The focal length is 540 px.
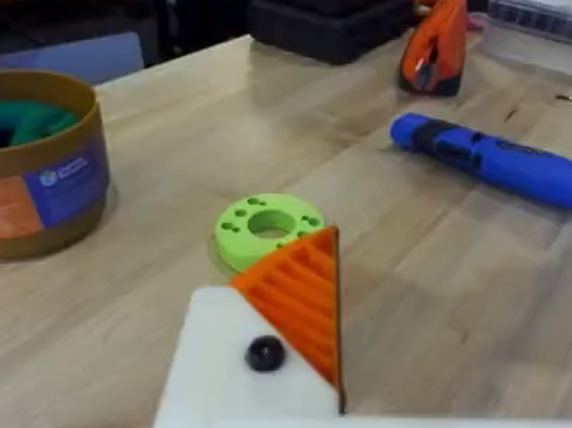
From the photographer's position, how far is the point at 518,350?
35.4 cm

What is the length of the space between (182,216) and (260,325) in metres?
0.342

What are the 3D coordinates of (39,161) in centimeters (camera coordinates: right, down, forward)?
(-16.4, -3.5, 37.7)

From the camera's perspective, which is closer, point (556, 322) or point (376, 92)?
point (556, 322)

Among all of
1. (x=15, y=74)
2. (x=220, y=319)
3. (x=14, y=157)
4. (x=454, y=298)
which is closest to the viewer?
(x=220, y=319)

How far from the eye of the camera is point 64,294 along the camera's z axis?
39.6 cm

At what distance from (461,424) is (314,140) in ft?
1.644

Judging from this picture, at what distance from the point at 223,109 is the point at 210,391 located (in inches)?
21.35

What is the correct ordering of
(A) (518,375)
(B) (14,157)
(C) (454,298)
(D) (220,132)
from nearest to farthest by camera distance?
(A) (518,375), (B) (14,157), (C) (454,298), (D) (220,132)

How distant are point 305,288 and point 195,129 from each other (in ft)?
1.517

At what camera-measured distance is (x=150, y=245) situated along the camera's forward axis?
17.30 inches

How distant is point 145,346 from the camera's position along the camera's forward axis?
0.358 m

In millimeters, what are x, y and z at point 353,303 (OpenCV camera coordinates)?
(50, 65, 389)

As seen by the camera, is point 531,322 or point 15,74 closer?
point 531,322

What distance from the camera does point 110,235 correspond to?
0.449 meters

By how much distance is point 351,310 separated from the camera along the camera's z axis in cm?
38.4

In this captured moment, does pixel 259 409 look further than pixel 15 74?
No

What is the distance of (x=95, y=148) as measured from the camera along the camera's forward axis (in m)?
0.418

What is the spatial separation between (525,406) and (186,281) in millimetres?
248

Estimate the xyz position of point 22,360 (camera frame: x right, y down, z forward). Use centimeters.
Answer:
(-16.3, 9.2, 34.9)

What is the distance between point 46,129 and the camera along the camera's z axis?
422 mm

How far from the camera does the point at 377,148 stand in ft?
1.878

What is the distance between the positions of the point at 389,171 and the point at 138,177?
242mm
